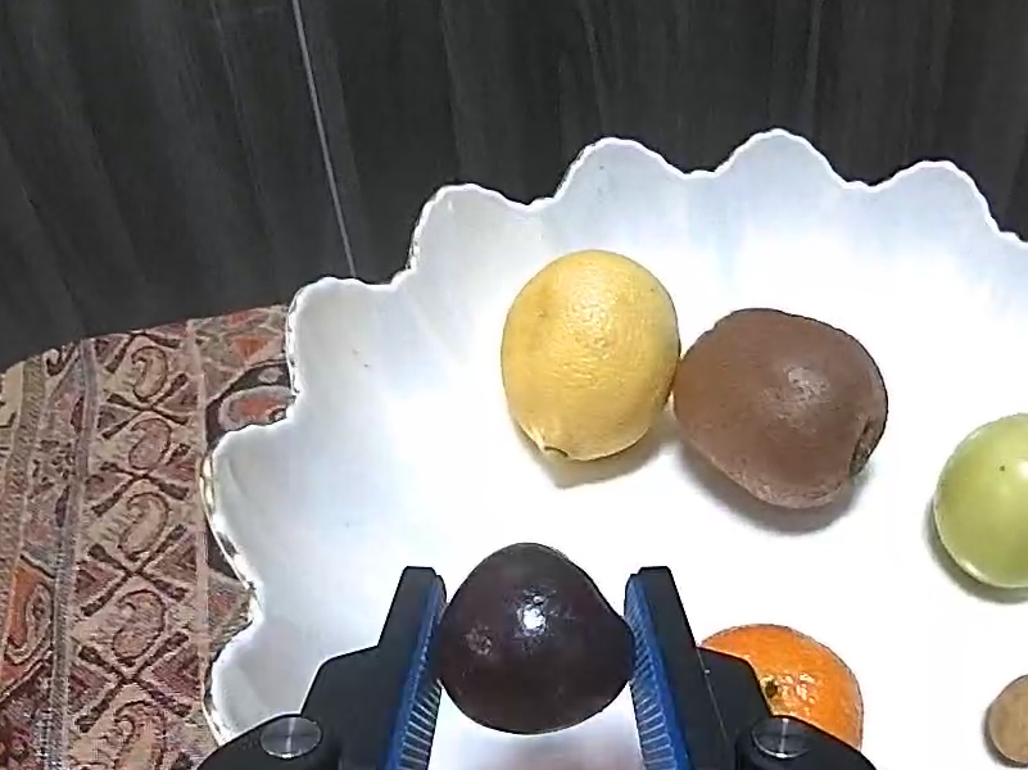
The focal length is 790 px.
Suppose the picture is mirrored left-to-right. Is the kiwi seen at (780,408) then to the right or left of the green fruit seen at (1015,501)? Answer: right
Sorting the green fruit seen at (1015,501) and the kiwi seen at (780,408) by pixel x in descending order, which comes first, the green fruit seen at (1015,501) or the kiwi seen at (780,408)? Answer: the green fruit
Suppose a life-size photo of the kiwi seen at (780,408) is scaled to the real-world size of the dark purple fruit seen at (534,637). Does it get enlarged? Answer: no
Should a claim that the dark purple fruit seen at (534,637) takes up less space than the kiwi seen at (780,408) be corrected? Answer: no
If the picture loses rows of pixels from its bottom, does the lemon seen at (589,353) outlast the dark purple fruit seen at (534,637)? Answer: yes
If the white scalloped bowl seen at (802,195) gets towed away from the middle of the image, which side goes last, right or left? Answer: left
